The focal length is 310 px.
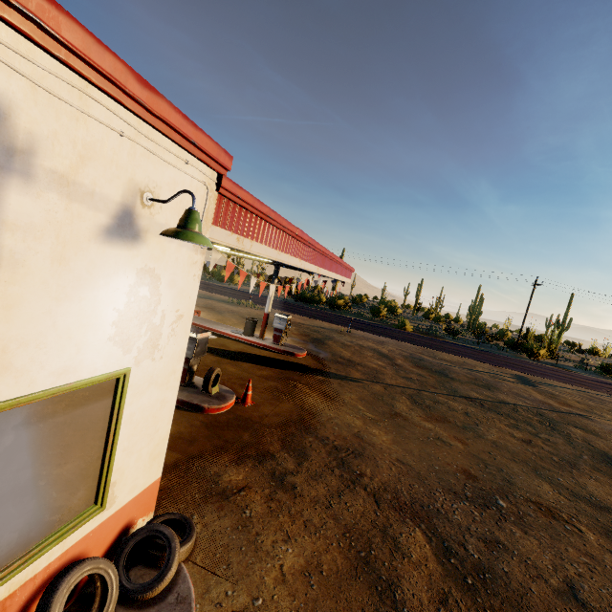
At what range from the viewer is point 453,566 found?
15.6ft

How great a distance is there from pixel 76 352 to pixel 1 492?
3.65 feet

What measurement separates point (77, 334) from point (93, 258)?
63 centimetres

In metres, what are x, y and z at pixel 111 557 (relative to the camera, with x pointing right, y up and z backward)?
(-2.28, -2.95, -3.59)

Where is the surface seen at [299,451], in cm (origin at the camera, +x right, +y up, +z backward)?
(-14, -327, -687)

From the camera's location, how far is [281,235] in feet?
19.9

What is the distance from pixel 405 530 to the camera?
5246 millimetres

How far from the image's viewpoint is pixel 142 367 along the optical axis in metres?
3.30

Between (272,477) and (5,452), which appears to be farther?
(272,477)

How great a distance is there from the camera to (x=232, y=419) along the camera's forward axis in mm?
7566

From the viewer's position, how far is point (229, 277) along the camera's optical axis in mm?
40812

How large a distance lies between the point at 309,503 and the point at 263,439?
2.06m

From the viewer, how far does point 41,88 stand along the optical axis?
1876 mm

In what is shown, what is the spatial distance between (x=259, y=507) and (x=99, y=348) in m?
3.82

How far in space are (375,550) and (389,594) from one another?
2.09 ft

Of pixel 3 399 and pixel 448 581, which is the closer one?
pixel 3 399

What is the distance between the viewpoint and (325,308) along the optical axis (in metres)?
36.6

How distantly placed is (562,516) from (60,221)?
32.5 ft

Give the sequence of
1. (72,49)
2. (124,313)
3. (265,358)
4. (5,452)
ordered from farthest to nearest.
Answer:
(265,358), (124,313), (5,452), (72,49)

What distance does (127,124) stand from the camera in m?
2.46

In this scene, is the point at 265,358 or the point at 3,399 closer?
the point at 3,399

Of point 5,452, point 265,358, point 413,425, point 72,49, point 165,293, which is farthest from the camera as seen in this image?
point 265,358

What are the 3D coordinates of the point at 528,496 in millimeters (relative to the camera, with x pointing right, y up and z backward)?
(5109, -4384, -7031)
